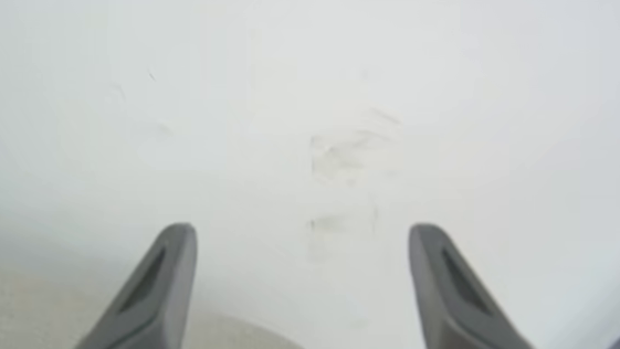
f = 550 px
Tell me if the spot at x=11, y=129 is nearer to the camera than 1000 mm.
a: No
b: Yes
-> b
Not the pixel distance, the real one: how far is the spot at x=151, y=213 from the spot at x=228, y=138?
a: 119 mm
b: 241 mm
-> a
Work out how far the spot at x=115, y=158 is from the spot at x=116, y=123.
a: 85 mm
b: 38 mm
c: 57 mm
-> b
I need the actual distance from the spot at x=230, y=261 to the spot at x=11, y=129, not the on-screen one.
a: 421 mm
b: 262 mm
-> b
